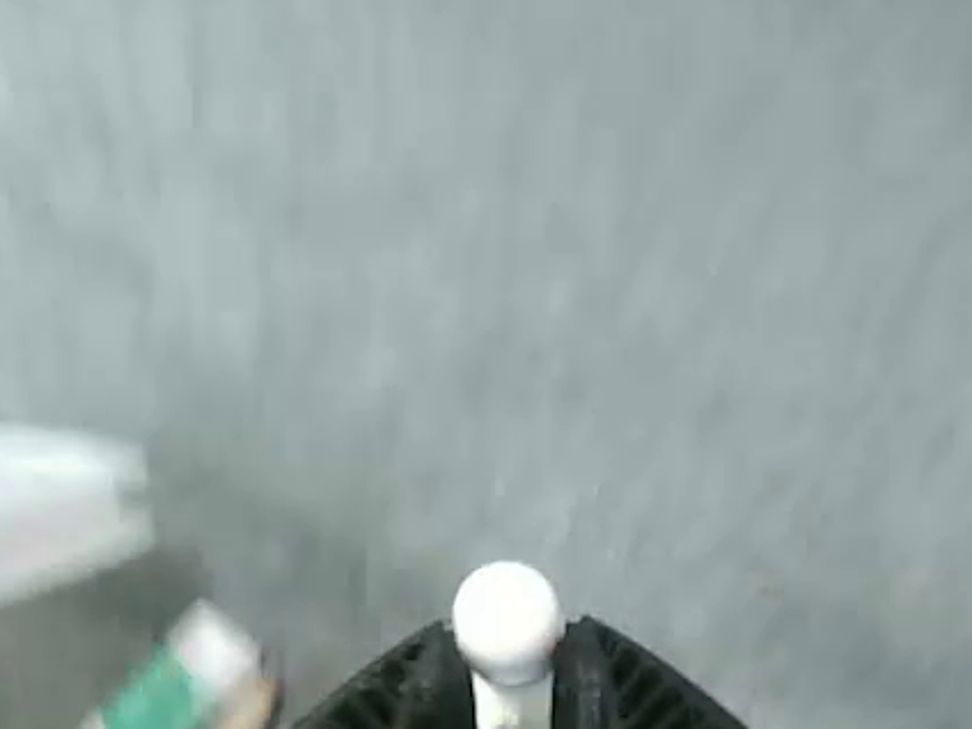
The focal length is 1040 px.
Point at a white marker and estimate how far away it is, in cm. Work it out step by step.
Position in the image: (505, 606)
Edges: (463, 656), (557, 638)
Span in pixels = sqrt((557 - 463)^2 + (656 - 638)^2) = 96 px
Physical span: about 1.2 cm
Depth = focal length * physical span / span in pixels = 1040 * 1.2 / 96 = 13.0 cm
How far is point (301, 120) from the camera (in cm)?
27.4
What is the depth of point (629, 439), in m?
0.28
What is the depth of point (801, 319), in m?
0.29
